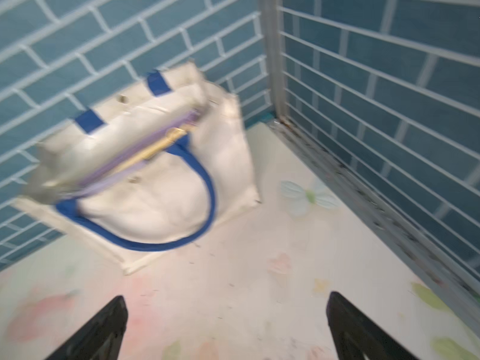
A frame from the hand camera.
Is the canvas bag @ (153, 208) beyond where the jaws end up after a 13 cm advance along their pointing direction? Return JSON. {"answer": true}
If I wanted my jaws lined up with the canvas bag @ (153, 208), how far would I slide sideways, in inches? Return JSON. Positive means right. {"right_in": -4}
